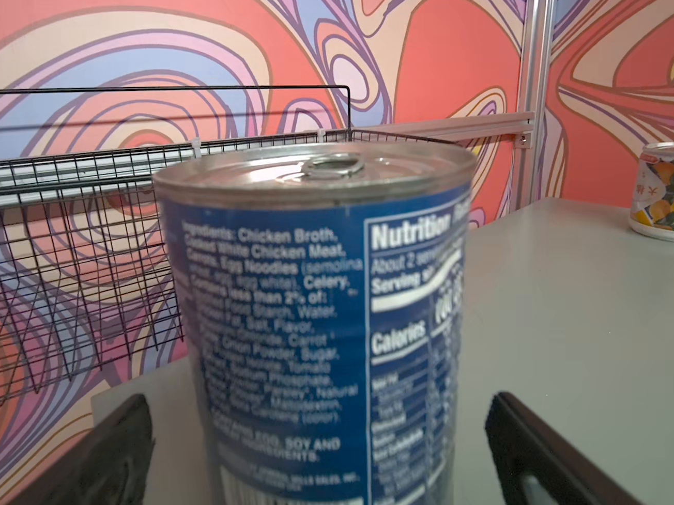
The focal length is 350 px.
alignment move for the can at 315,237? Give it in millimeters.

0mm left and 57mm up in the end effector's frame.

